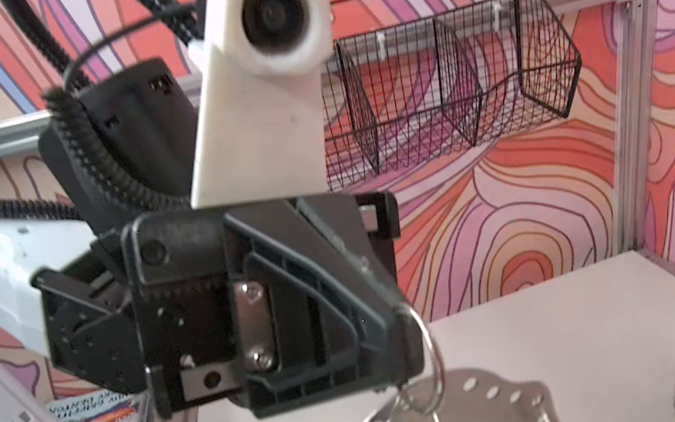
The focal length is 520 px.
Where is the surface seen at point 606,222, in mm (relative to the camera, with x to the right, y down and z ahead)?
(457, 19, 830)

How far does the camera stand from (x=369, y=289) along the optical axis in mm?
135

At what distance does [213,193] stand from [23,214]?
183mm

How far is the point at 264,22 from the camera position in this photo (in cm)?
18.3

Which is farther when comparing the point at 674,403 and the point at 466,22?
the point at 466,22

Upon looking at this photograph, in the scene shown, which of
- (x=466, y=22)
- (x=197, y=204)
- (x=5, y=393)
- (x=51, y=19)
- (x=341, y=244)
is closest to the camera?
(x=341, y=244)

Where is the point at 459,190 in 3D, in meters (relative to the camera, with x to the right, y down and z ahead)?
(0.187, -0.026, 0.781)

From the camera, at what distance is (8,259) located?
0.992 feet

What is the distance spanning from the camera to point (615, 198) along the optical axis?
819 mm

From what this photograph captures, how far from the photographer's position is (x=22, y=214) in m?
0.324

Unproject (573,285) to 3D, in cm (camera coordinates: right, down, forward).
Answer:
(36.8, 10.9, 76.1)

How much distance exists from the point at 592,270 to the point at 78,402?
0.776 m

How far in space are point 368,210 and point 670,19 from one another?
2.241 feet

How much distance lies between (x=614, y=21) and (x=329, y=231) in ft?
2.424

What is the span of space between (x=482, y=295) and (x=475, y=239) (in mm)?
99

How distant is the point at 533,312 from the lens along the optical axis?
724mm

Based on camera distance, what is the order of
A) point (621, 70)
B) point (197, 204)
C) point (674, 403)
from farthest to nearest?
point (621, 70) > point (674, 403) > point (197, 204)

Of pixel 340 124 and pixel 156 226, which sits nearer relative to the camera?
pixel 156 226

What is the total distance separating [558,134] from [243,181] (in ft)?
2.262

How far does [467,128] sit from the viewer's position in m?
0.720

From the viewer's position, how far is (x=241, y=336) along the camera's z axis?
0.176 meters

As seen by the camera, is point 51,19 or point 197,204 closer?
point 197,204

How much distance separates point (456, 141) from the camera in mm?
731
